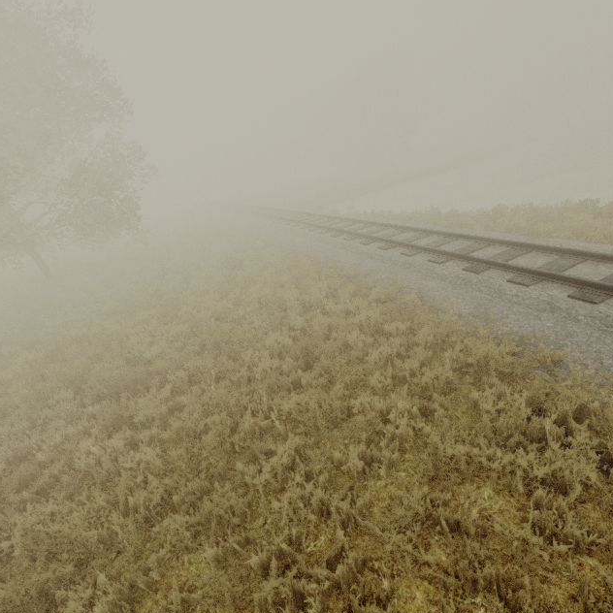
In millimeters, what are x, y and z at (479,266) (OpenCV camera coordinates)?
(4451, -1036, 7995)

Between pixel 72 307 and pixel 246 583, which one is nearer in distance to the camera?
pixel 246 583

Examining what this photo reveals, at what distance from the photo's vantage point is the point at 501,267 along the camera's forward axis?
7.59m

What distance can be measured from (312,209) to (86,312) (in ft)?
65.9

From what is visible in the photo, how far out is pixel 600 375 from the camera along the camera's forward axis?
178 inches

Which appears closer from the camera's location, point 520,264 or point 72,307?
point 520,264

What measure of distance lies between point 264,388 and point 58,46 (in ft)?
69.4

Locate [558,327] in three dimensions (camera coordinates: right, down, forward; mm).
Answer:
(4456, 368, 5511)

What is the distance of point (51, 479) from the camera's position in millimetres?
5003

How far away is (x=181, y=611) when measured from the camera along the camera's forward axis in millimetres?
3086

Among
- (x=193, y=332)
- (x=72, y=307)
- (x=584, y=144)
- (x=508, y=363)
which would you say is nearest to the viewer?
(x=508, y=363)

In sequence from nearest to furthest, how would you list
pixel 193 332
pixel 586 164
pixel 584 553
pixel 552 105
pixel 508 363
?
pixel 584 553 < pixel 508 363 < pixel 193 332 < pixel 586 164 < pixel 552 105

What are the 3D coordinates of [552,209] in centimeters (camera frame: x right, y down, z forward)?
(1005, -399, 1272)

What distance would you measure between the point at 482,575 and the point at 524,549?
1.85ft

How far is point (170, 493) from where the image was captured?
4.24m

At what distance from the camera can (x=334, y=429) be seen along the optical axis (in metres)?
5.08

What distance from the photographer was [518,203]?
17460 millimetres

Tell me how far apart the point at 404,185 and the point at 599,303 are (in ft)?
96.9

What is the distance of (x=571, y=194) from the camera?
680 inches

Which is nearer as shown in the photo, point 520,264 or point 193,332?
point 520,264
